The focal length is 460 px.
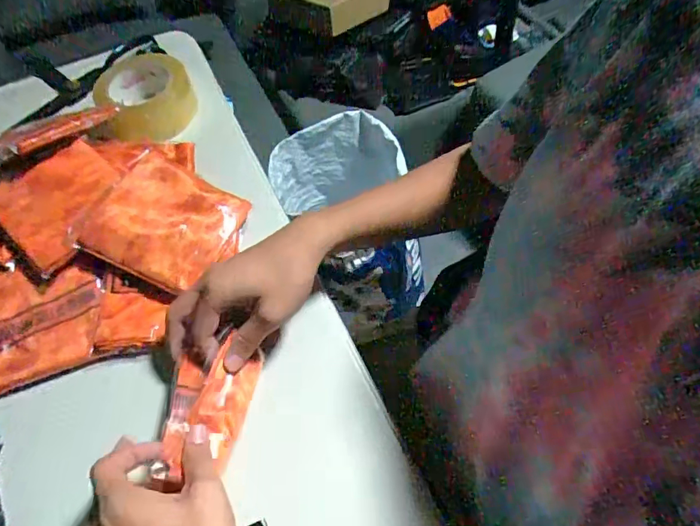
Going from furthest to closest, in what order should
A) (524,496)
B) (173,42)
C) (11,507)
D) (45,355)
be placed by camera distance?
(173,42), (45,355), (11,507), (524,496)

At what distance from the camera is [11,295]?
44.5cm

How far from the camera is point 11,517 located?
1.220 ft

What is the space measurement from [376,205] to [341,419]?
0.200m

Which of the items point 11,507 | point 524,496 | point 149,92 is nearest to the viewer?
point 524,496

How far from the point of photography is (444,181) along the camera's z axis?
0.437 m

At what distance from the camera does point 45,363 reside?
0.428 meters

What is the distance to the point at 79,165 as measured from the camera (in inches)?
18.55

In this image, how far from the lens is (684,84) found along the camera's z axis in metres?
0.204

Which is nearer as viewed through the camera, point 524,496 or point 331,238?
point 524,496

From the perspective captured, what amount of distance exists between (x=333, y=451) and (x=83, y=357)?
0.250 meters

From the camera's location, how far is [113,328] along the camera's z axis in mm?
434

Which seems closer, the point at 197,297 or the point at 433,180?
the point at 197,297

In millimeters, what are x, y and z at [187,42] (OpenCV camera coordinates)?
(-254, -344, 715)

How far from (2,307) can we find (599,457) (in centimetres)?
51.4

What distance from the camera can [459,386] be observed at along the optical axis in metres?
0.366

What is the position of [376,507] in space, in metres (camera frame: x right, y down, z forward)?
(0.022, 0.207, 0.387)

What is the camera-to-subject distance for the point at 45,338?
437mm

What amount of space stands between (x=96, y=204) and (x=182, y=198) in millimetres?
81

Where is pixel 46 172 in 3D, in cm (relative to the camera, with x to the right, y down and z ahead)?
(-30.7, -9.2, 46.1)

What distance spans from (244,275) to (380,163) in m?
0.704

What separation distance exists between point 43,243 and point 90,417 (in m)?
0.169

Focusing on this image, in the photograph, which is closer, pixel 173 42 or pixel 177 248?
pixel 177 248
